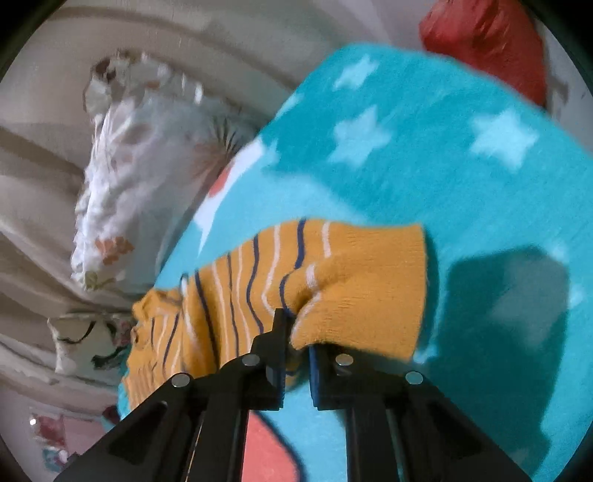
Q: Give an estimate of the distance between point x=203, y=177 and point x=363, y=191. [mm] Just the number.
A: 246
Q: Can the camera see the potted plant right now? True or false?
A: False
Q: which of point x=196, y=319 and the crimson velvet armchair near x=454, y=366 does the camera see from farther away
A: No crimson velvet armchair visible
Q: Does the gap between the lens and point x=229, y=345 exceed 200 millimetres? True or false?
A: False
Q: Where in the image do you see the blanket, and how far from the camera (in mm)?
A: x=426, y=156, 101 millimetres
